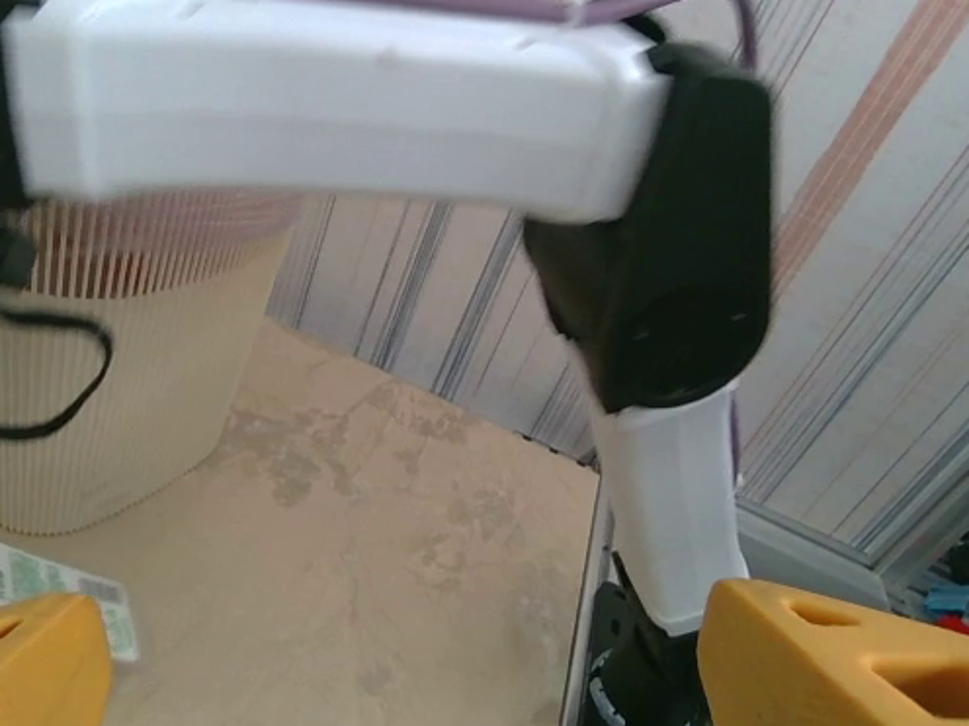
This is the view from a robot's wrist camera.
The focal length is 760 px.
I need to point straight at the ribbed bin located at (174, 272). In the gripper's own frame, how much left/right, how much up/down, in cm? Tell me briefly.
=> Move the gripper 11.8cm left and 7.3cm down.
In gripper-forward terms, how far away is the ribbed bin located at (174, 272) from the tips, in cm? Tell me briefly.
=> Something like 31.0cm.
